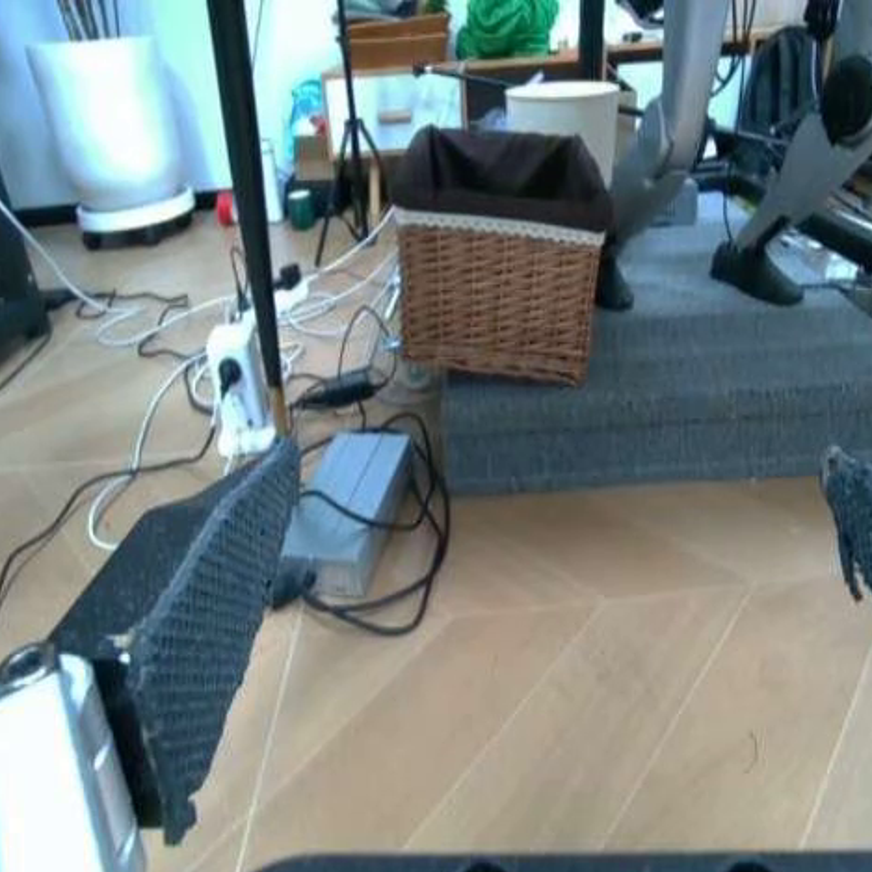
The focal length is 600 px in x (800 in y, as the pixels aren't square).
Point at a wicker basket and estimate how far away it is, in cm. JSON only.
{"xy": [497, 298], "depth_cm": 88.2}
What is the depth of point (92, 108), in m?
1.889
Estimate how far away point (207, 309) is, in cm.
159.6
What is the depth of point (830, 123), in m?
0.949
